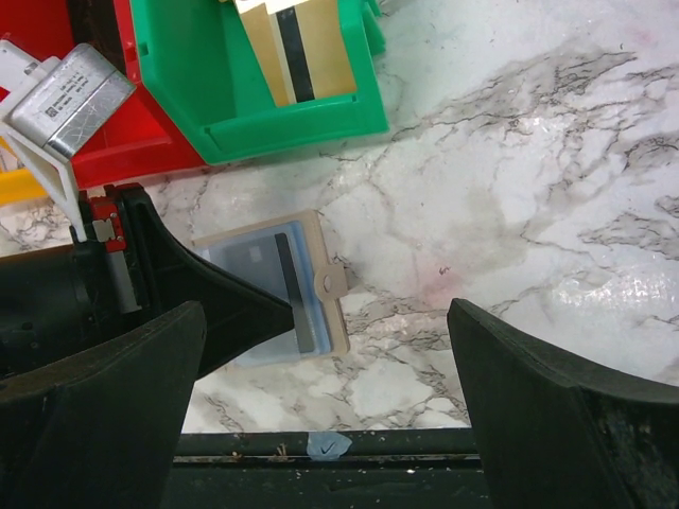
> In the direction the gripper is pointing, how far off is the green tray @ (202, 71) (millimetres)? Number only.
172
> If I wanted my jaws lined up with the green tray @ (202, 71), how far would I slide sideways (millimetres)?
79 left
